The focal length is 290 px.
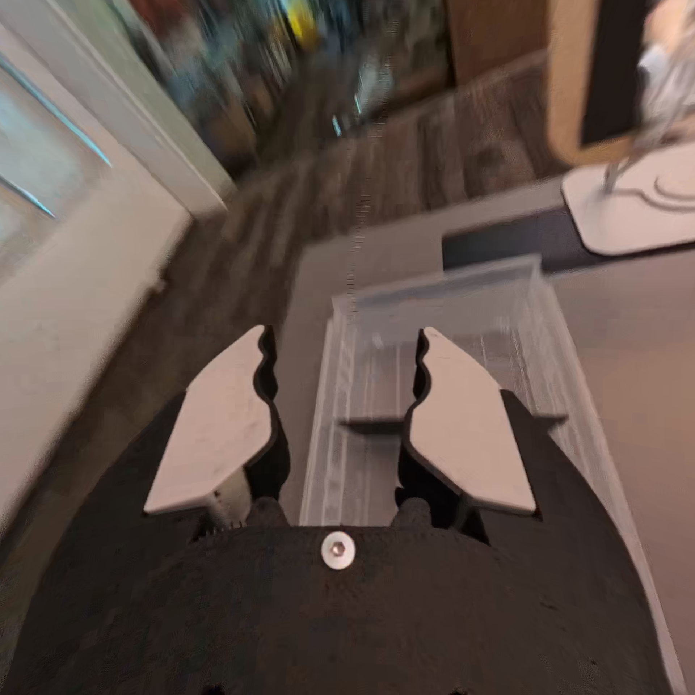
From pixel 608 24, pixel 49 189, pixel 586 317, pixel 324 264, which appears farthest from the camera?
pixel 49 189

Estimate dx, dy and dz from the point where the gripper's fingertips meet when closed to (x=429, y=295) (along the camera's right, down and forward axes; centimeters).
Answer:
(9.5, -5.1, 19.1)

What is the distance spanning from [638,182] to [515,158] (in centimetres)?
149.1

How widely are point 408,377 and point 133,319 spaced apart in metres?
2.738

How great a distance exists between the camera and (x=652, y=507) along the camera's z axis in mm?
233

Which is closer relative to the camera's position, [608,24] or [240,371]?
[240,371]

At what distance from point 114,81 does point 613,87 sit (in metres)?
3.155

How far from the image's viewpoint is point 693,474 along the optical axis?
0.233m

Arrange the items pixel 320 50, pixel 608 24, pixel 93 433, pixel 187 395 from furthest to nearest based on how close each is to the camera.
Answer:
pixel 320 50
pixel 93 433
pixel 608 24
pixel 187 395

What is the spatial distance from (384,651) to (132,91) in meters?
3.466

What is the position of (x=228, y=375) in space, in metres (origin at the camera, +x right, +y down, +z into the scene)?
(-0.039, 0.009, 0.095)

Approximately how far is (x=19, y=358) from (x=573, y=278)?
267.5 cm

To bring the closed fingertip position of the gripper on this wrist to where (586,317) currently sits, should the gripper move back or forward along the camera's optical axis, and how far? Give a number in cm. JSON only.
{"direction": "forward", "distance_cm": 17.7}

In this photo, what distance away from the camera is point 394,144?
2.111 meters

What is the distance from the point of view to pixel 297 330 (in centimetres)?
49.1

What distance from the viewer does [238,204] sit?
2737 millimetres

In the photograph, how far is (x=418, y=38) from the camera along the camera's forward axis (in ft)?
7.707

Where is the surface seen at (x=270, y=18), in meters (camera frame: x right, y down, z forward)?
(-0.964, -4.147, 3.673)

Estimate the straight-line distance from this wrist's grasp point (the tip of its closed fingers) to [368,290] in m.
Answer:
0.213

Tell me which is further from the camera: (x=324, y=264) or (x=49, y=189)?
(x=49, y=189)

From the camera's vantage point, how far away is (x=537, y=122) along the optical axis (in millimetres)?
1594

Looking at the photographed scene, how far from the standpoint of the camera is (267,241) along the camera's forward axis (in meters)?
2.158

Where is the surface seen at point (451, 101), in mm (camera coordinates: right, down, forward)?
(743, -1752, 2074)

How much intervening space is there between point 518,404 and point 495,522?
38 millimetres

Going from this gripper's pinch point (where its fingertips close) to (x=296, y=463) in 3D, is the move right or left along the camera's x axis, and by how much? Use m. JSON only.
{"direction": "left", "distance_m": 0.065}

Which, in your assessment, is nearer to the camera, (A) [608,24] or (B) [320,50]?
(A) [608,24]

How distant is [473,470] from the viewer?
67 millimetres
